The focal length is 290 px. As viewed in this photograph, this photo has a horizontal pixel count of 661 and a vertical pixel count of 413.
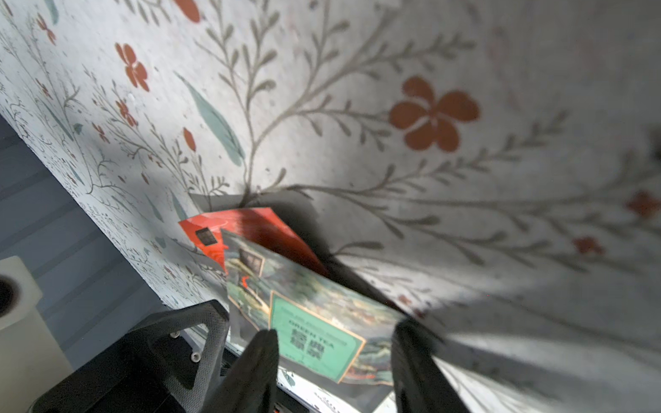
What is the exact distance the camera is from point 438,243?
0.07m

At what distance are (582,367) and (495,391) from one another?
0.101ft

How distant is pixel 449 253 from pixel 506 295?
0.56 inches

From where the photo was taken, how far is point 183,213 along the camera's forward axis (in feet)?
0.54

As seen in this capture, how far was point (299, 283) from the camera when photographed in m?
0.10

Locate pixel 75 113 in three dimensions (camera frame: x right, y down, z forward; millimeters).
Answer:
(-157, -54, 176)

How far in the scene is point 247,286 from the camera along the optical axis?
0.393ft

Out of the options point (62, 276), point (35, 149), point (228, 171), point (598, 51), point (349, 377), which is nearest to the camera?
point (598, 51)

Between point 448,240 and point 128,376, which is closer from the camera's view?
point 448,240

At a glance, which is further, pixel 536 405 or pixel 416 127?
pixel 536 405

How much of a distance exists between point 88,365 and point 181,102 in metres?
0.17

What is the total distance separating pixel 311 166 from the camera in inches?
2.96

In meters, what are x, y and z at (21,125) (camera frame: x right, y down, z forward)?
(-0.351, -0.087, 0.328)

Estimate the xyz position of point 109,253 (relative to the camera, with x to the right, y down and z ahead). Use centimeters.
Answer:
(-37.4, 7.3, 50.3)

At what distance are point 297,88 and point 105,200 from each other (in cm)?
31.2

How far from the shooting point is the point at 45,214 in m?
0.44

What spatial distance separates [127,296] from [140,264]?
0.15 m

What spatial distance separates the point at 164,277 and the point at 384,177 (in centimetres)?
36.9

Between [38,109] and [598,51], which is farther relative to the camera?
[38,109]

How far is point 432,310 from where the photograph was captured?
0.266ft

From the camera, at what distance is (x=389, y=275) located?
84mm

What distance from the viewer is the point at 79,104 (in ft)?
0.53

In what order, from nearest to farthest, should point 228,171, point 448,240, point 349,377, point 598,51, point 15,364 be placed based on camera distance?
point 598,51
point 448,240
point 228,171
point 349,377
point 15,364
